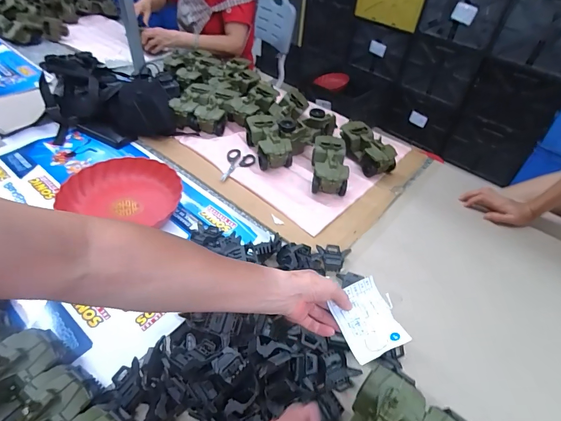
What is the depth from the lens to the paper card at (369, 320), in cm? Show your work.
Edge pixels: (350, 285), (385, 352)
True size across the line of sight: about 10.1 cm
Size in the image = sqrt((385 - 350)^2 + (352 - 285)^2) = 76 px
Focal length: about 340 px
Depth = focal length * true size / size in the image = 340 * 10.1 / 76 = 45.2 cm
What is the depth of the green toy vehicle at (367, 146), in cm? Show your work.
Edge pixels: (345, 123), (389, 172)
True size across the line of sight: about 18.0 cm
Size in the image = sqrt((389 - 345)^2 + (172 - 123)^2) = 66 px
Depth = focal length * true size / size in the image = 340 * 18.0 / 66 = 92.7 cm
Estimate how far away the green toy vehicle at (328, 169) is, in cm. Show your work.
Edge pixels: (330, 135), (330, 194)
True size across the line of sight: about 14.7 cm
Size in the image = 194 - 135 = 59 px
Depth = focal length * true size / size in the image = 340 * 14.7 / 59 = 84.7 cm
